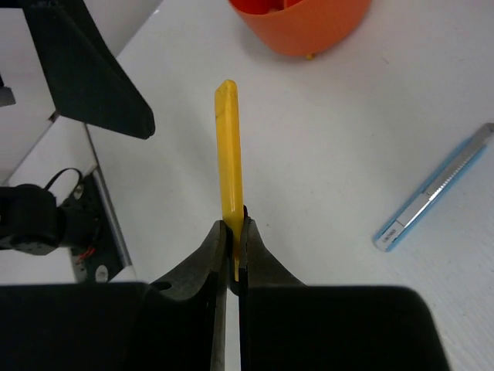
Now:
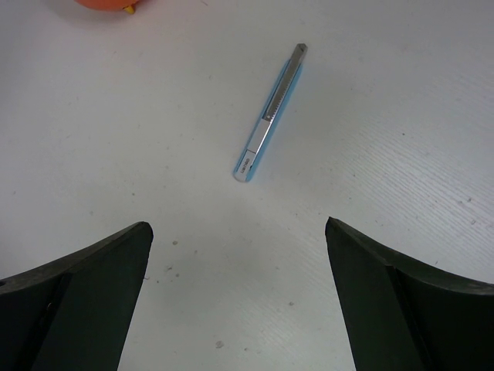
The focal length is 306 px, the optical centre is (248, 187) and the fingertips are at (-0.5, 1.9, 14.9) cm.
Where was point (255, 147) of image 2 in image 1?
[405, 219]
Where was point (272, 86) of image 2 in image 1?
[442, 162]
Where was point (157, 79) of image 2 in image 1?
[319, 125]
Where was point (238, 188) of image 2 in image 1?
[374, 255]
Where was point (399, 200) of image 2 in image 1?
out of view
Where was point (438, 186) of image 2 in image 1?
out of view
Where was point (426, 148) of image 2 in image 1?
out of view
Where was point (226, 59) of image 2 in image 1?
[395, 122]
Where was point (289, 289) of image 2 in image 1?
out of view
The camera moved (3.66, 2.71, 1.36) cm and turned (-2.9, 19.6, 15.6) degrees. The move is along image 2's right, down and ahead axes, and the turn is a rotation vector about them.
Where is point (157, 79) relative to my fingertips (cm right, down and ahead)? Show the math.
In image 1: (319, 125)
Lens distortion: small
Without the rotation = (319, 125) rotated by (2.9, -19.6, -15.6) degrees = (193, 107)
Shift in x = 193 − 157 = 36 px
Pixels from centre = 193 − 248 = -55 px
Depth = (focal length × move right − pixels from centre × move ahead) / shift = (306 × 3.66 − (-55) × 1.36) / 36 = (1119.96 − (-74.8)) / 36 = 1194.76 / 36 = 33.2 cm
Right of the camera = (x − centre x) × depth / focal length = (157 − 248) × 33.2 / 306 = -9.9 cm
Down from the camera = (y − centre y) × depth / focal length = (79 − 187) × 33.2 / 306 = -11.7 cm
Offset = (right, down, depth) − fingertips = (-9.9, -11.7, 33.2) − (-0.5, 1.9, 14.9) = (-9.4, -13.6, 18.3) cm
If I closed now, would that point be between the fingertips? no
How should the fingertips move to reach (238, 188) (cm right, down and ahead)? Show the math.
In image 1: (374, 255)
Lens distortion: small
Without the rotation = (374, 255) rotated by (2.9, -19.6, -15.6) degrees = (274, 215)
Shift in x = 274 − 238 = 36 px
Pixels from centre = 274 − 248 = 26 px
Depth = (focal length × move right − pixels from centre × move ahead) / shift = (306 × 3.66 − 26 × 1.36) / 36 = (1119.96 − 35.36) / 36 = 1084.6 / 36 = 30.1 cm
Right of the camera = (x − centre x) × depth / focal length = (238 − 248) × 30.1 / 306 = -1.0 cm
Down from the camera = (y − centre y) × depth / focal length = (188 − 187) × 30.1 / 306 = 0.1 cm
Offset = (right, down, depth) − fingertips = (-1.0, 0.1, 30.1) − (-0.5, 1.9, 14.9) = (-0.5, -1.8, 15.2) cm
If I closed now, would that point be between the fingertips? no
